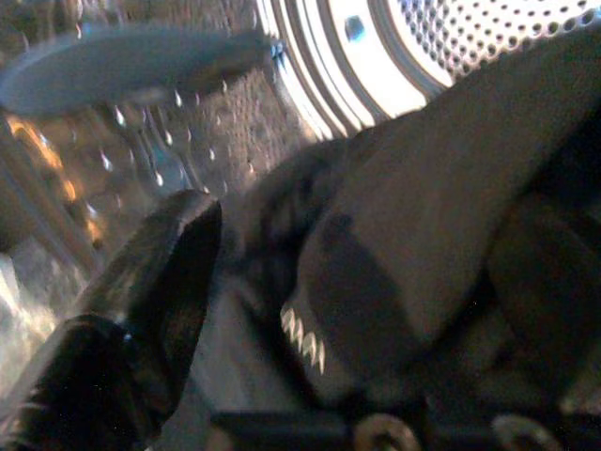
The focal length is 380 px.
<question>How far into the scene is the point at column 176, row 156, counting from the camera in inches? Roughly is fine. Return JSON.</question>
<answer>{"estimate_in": 14}</answer>
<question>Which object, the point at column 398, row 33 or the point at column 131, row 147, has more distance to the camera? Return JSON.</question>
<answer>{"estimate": "point at column 398, row 33"}</answer>
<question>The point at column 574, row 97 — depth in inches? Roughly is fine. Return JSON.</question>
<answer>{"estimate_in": 3}</answer>
